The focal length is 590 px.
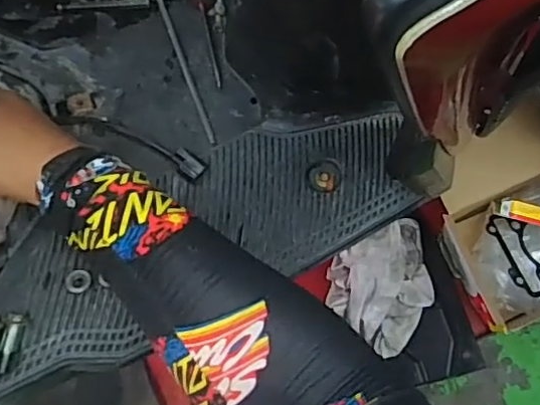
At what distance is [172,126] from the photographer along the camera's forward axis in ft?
1.681

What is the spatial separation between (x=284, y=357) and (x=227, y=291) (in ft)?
0.179

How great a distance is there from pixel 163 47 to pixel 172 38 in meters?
0.011

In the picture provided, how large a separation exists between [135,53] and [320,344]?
12.27 inches

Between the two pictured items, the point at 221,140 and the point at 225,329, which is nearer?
the point at 225,329

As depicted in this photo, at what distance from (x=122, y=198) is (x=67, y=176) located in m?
0.036

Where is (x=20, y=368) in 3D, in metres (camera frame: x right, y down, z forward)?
(-0.165, 0.111, 0.448)

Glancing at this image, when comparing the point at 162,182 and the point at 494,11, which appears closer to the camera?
the point at 494,11

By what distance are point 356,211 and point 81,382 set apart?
0.419m

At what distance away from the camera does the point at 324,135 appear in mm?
503

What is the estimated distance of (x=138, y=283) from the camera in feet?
1.278

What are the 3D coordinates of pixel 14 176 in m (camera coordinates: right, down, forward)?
(-0.158, -0.018, 0.406)

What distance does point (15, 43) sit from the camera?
526 mm

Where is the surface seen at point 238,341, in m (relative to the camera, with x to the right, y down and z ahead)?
(-0.016, 0.080, 0.361)

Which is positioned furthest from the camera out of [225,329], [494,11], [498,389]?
[498,389]

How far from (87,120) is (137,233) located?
6.44 inches

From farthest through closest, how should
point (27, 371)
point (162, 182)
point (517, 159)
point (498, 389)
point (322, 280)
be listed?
point (498, 389), point (322, 280), point (517, 159), point (162, 182), point (27, 371)

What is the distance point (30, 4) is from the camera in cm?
52.7

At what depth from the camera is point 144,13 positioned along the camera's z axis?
53.7cm

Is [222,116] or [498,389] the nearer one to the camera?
[222,116]

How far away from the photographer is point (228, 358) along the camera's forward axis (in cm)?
36.2

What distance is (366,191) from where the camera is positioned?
488 millimetres

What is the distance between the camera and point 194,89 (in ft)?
1.701
